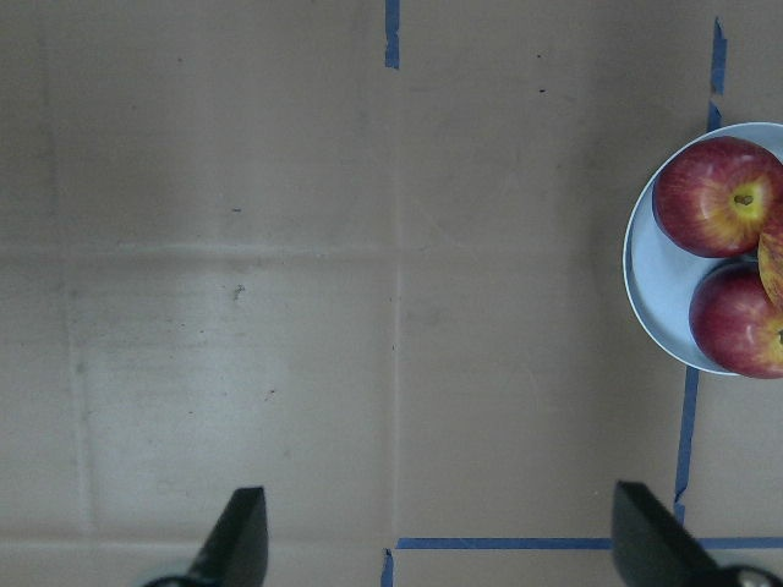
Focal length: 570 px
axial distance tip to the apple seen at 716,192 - 19.5 centimetres
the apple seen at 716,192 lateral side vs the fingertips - right
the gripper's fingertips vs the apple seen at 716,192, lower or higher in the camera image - lower
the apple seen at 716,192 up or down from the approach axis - up
